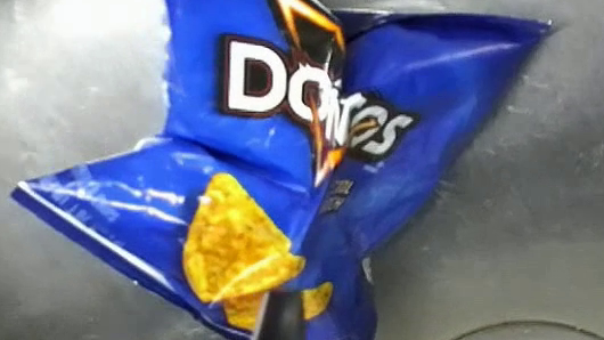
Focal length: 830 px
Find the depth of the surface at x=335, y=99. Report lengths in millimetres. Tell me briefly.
In camera coordinates, the surface at x=335, y=99 has a depth of 249 mm.
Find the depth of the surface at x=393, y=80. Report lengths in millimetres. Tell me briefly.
In camera coordinates, the surface at x=393, y=80 has a depth of 254 mm.
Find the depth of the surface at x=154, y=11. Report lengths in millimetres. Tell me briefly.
In camera coordinates, the surface at x=154, y=11 has a depth of 306 mm.
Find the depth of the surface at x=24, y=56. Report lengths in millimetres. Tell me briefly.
In camera coordinates, the surface at x=24, y=56 has a depth of 320 mm.
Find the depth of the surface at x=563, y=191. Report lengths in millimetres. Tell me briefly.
In camera coordinates, the surface at x=563, y=191 has a depth of 291 mm.
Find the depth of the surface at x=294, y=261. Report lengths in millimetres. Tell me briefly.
In camera coordinates, the surface at x=294, y=261 has a depth of 256 mm.
